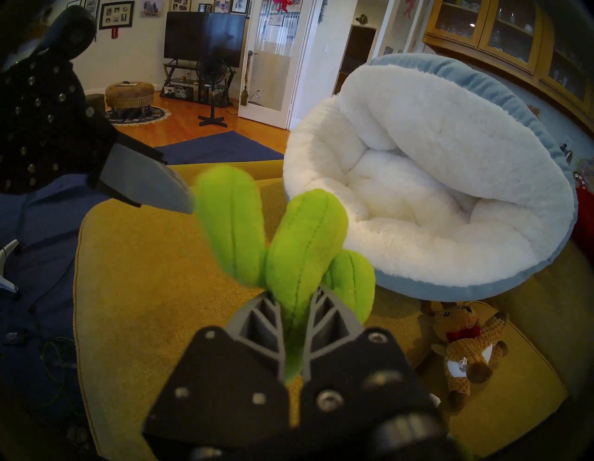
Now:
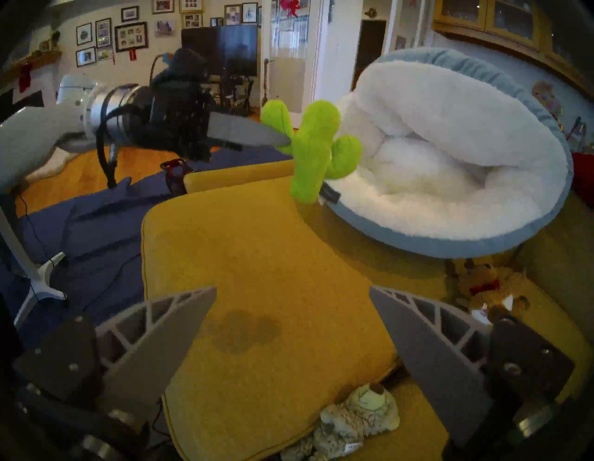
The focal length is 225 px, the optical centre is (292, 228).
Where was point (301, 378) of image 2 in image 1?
hidden
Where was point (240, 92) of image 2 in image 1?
[220, 81]
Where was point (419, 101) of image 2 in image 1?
[413, 115]
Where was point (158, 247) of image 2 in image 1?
[91, 258]
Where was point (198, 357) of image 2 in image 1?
[126, 410]
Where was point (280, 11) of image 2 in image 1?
[271, 4]
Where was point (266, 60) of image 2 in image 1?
[250, 53]
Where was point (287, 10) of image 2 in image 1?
[278, 4]
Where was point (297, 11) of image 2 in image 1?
[288, 7]
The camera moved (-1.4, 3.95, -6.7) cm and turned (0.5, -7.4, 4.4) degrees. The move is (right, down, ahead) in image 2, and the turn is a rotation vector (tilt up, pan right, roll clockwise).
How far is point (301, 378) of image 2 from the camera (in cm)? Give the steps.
Match in image 1: hidden, so can't triangulate
Depth ≈ 26.1 cm
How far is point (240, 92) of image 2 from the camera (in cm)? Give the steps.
Match in image 1: (220, 81)
Lens distortion: too large to triangulate
Depth ≈ 391.6 cm
